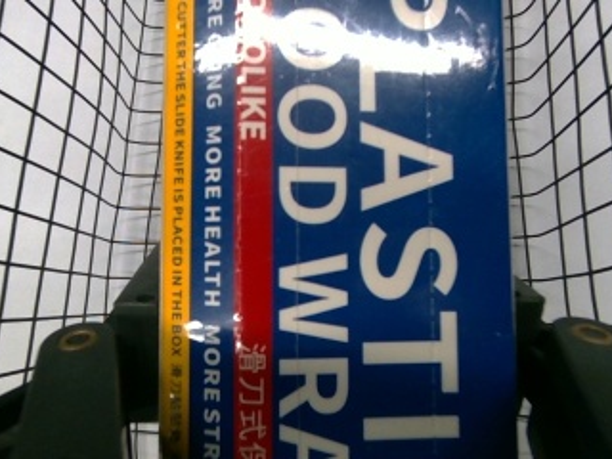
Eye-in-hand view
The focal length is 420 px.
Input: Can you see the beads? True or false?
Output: false
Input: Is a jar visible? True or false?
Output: false
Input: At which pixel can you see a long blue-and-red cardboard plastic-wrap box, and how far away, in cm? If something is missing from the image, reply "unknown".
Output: (368,238), 5.6 centimetres
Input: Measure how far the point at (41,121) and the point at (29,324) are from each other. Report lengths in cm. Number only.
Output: 8.6
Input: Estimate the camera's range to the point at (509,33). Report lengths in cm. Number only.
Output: 15.4
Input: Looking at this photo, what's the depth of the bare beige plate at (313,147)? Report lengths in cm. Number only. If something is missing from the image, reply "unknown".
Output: unknown
